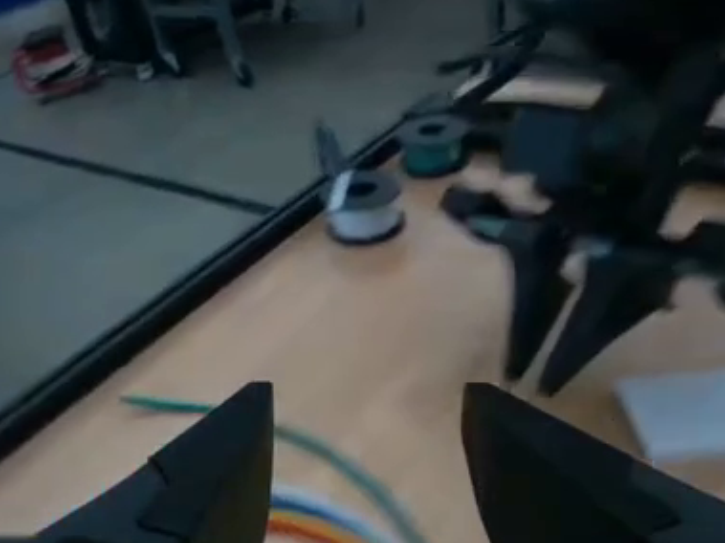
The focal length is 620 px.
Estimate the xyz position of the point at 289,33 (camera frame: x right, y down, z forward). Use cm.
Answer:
(-44.7, -144.0, 380.6)

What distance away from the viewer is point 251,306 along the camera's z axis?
0.450 metres

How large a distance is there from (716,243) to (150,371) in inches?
13.06

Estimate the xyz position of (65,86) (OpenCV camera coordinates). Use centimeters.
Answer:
(-171.6, -106.7, 351.5)

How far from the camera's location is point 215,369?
1.310 ft

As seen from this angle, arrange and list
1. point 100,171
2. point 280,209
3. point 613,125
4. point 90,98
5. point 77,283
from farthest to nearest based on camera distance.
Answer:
point 90,98, point 100,171, point 77,283, point 280,209, point 613,125

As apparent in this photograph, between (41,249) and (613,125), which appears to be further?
(41,249)

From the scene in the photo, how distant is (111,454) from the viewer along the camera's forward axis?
1.148 feet

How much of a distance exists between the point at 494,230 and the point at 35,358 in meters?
1.632

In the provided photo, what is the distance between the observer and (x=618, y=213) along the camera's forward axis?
316 millimetres

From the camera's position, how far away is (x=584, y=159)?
0.289 meters

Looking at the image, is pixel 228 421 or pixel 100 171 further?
pixel 100 171

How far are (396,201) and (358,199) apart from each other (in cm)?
3.1

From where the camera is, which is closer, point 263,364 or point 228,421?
point 228,421

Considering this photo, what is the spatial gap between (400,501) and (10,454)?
240mm

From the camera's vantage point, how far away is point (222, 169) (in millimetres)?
2405

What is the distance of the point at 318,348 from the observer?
0.405 meters

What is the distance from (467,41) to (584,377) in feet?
10.088

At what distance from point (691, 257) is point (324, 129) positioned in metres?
0.373

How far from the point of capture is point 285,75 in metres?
3.210

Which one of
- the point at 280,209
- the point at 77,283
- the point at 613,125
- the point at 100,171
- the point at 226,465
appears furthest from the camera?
the point at 100,171

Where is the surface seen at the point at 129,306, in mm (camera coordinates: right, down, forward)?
(-687, 104, 1775)

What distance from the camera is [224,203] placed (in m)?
2.218
